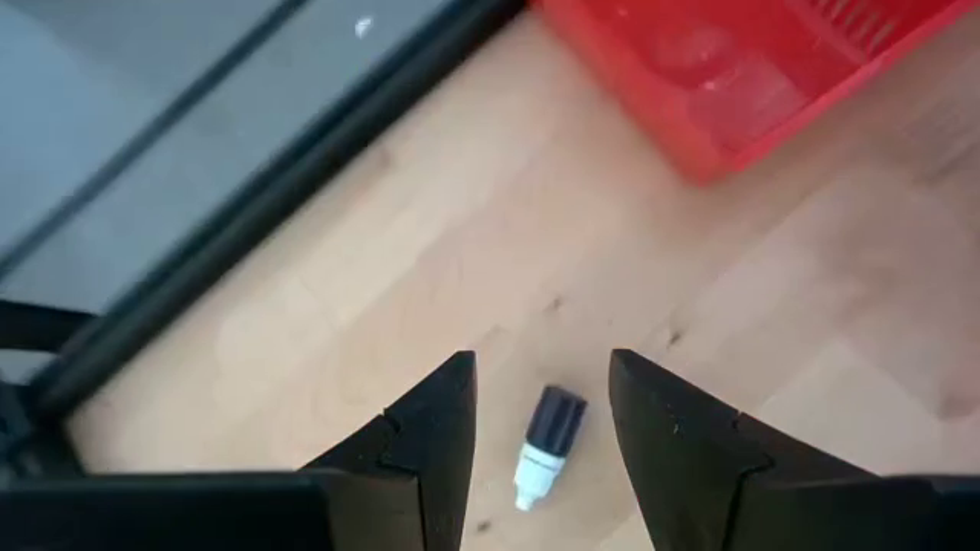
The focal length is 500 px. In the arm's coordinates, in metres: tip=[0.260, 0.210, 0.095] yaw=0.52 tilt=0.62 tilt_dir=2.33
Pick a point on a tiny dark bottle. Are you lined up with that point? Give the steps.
Tiny dark bottle: pixel (547, 444)
Spot straight below the gripper: (560, 385)
Error right in the image: about -0.006 m
Error up in the image: about -0.022 m
Image right, in the arm's axes = (cos(yaw), sin(yaw)) = (cos(0.52), sin(0.52)) = (0.868, 0.497)
Image up, in the arm's axes = (-sin(yaw), cos(yaw)) = (-0.497, 0.868)
Move = error right * image right + error up * image up = -0.006 * (0.868, 0.497) + (-0.022) * (-0.497, 0.868) = (0.006, -0.022) m
New position = tip + move = (0.260, 0.210) + (0.006, -0.022) = (0.266, 0.188) m
Distance to move = sqrt(0.006^2 + (-0.022)^2) = 0.023 m
Lined up (within 0.02 m)? 0.023 >= 0.02, so no
